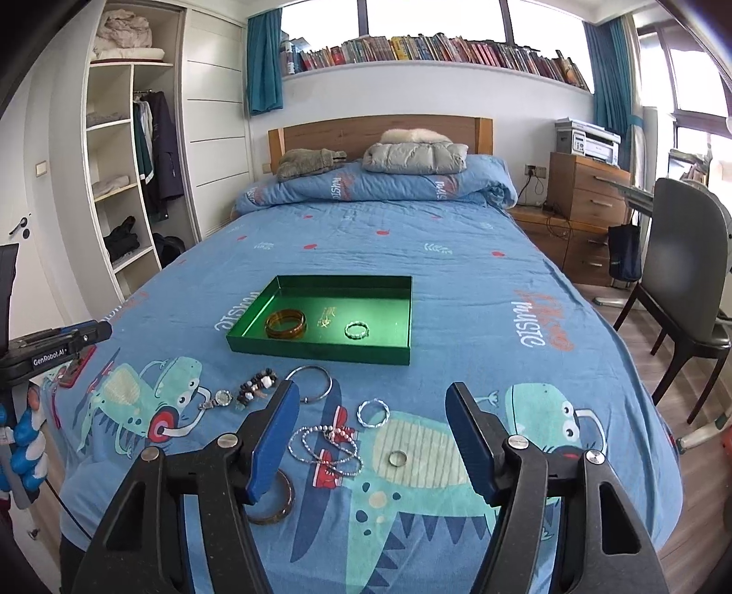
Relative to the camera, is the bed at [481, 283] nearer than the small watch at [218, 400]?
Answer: No.
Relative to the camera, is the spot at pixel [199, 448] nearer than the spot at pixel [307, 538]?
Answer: No.
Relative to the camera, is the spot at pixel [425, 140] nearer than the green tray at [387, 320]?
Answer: No.
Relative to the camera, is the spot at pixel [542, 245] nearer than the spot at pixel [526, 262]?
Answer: No.
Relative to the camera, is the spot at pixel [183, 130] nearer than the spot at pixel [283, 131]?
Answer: Yes.
